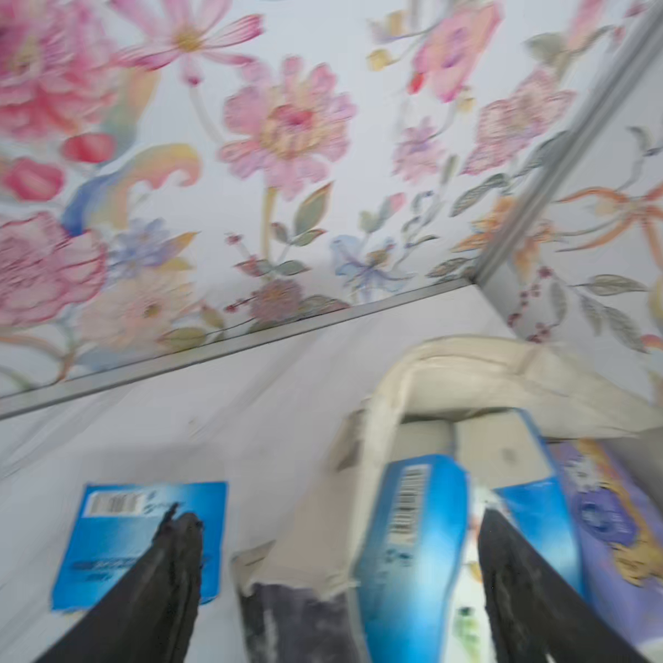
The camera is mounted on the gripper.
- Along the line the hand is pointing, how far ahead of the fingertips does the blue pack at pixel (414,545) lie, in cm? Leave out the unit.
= 7.0
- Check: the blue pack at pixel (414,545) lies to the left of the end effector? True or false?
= False
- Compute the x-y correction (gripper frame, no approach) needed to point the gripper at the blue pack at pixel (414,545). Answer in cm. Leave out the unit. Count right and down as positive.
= 4.0, 10.8
